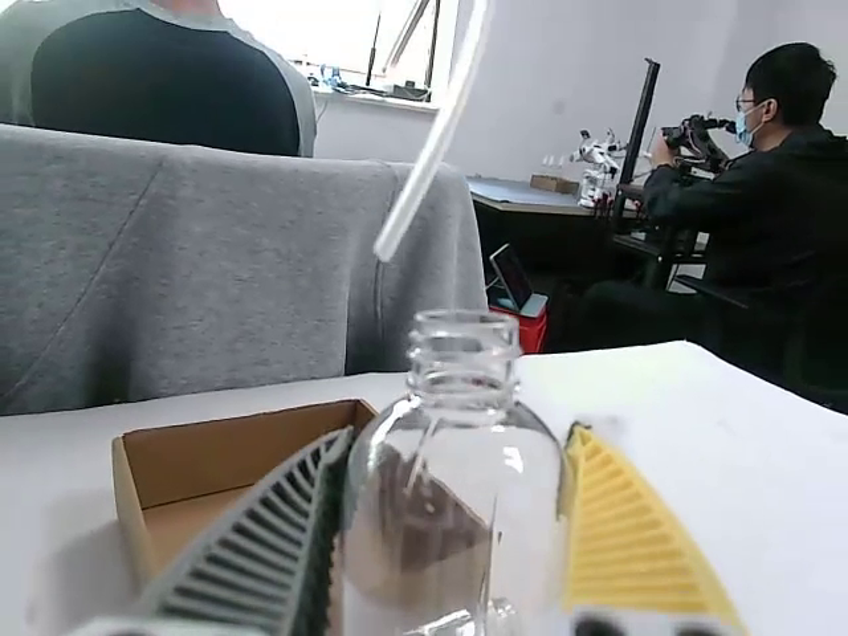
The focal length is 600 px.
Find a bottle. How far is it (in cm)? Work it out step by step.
Pixel: (455, 522)
Edges: (347, 473), (563, 473)
Apparent span = 563 - 347 = 216 px
Real span ≈ 4.0 cm
Depth = focal length * real span / apparent span = 600 * 4.0 / 216 = 11.1 cm
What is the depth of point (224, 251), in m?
0.491
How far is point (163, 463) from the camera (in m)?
0.386
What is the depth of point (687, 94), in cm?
339.3
